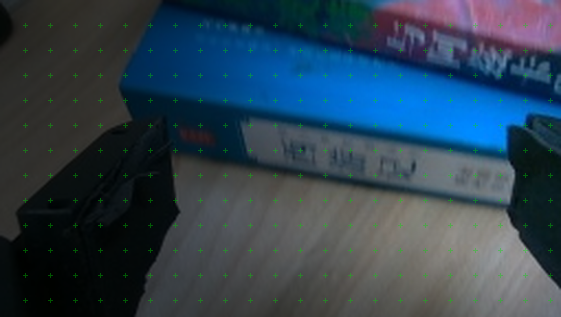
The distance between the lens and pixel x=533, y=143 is 8.5 centimeters.
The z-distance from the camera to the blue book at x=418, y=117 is 11.5 centimeters.
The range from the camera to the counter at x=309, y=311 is 12.6 centimeters.
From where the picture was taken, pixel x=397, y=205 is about 13.6 centimeters away.
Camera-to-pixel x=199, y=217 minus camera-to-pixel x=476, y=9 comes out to 3.5 centimeters.
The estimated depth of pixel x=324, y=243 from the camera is 13.4 centimeters.
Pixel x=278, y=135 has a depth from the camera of 12.9 centimeters.
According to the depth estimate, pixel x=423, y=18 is 11.0 centimeters from the camera.
